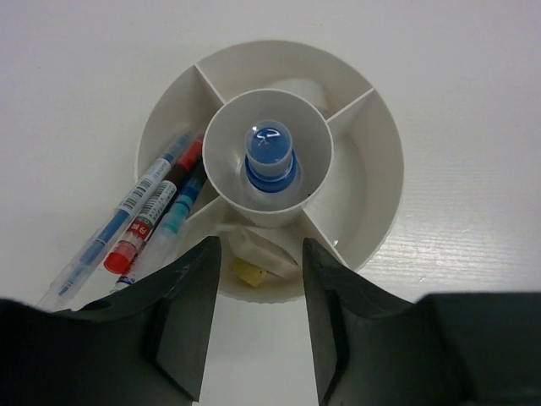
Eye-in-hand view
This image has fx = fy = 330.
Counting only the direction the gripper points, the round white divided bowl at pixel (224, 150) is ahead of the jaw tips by 0.04 m.
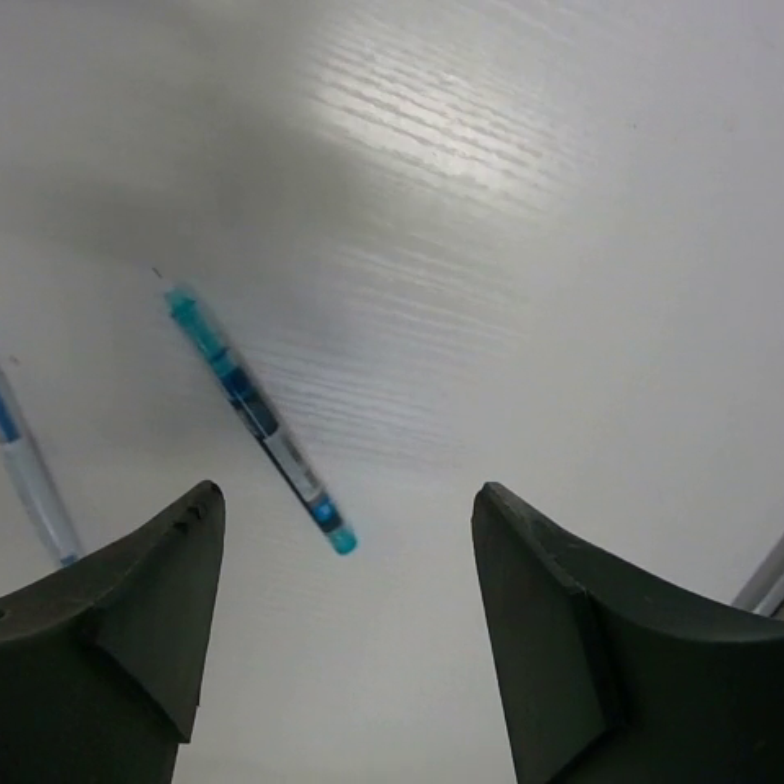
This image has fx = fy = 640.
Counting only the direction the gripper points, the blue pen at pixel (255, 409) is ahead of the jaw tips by 0.05 m.
